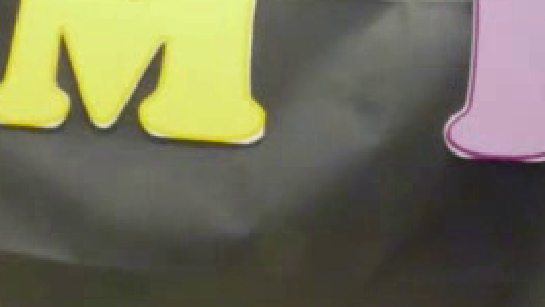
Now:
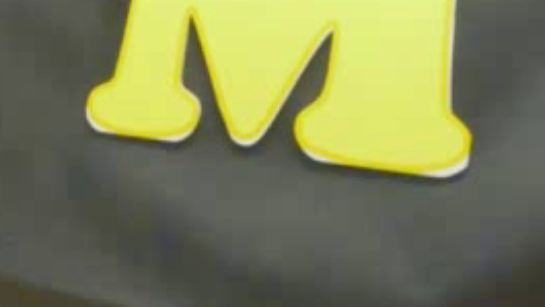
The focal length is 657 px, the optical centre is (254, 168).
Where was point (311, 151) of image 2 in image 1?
[151, 129]
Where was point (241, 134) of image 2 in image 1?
[100, 120]
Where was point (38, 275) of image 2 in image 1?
out of view
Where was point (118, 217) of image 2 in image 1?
[10, 185]
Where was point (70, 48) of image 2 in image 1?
out of view
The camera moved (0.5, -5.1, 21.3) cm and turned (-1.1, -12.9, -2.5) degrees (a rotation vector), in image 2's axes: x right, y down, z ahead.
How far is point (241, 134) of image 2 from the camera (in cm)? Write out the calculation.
In image 1: (100, 120)
Lens distortion: too large to triangulate
Depth by eye ≈ 57.6 cm
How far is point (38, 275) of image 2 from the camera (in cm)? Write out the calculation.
In image 1: out of view, so can't triangulate
Depth by eye ≈ 60.6 cm
